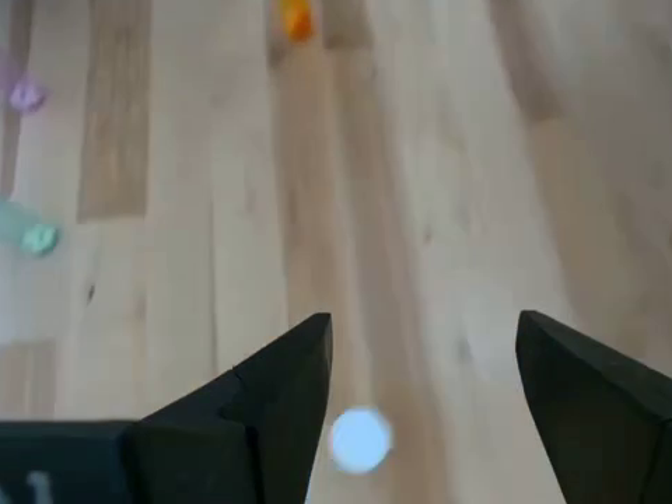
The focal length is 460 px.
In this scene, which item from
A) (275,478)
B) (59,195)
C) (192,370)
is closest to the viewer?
(275,478)

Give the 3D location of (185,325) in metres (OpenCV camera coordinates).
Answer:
(-0.089, 0.044, 0.283)

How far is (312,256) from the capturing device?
288 millimetres

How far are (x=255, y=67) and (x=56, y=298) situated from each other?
214mm

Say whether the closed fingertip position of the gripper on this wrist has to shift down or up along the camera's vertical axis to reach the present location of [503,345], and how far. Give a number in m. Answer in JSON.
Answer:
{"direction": "down", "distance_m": 0.035}

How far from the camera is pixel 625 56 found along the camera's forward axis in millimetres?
326

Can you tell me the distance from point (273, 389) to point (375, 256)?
21.8 centimetres

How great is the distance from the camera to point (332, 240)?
0.290 metres

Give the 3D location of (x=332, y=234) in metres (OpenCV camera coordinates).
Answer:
(-0.001, -0.011, 0.291)

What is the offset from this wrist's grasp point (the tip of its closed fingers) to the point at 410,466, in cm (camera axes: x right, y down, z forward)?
(1.8, 9.7, 13.4)

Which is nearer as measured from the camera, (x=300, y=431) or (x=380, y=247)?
(x=300, y=431)

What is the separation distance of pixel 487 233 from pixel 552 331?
0.651 feet

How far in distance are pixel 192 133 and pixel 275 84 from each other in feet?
0.235

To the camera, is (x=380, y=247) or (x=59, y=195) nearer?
(x=380, y=247)

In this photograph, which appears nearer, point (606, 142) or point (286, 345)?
point (286, 345)

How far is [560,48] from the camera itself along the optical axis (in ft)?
1.105

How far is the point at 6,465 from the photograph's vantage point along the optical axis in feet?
0.128

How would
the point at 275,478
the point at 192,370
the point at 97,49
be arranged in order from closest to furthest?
1. the point at 275,478
2. the point at 192,370
3. the point at 97,49

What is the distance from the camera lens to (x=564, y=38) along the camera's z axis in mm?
340

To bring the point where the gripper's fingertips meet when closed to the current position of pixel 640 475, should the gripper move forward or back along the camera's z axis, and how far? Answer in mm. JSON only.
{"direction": "back", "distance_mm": 48}

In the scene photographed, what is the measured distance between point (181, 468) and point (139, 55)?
404mm

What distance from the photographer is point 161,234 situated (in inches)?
12.36

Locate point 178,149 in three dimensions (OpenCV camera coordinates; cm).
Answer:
(-11.2, -7.4, 34.3)

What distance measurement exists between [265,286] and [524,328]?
203mm

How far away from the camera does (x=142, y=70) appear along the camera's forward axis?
37.3 centimetres

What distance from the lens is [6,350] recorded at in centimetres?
29.3

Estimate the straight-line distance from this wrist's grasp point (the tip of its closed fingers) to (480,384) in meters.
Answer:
0.165
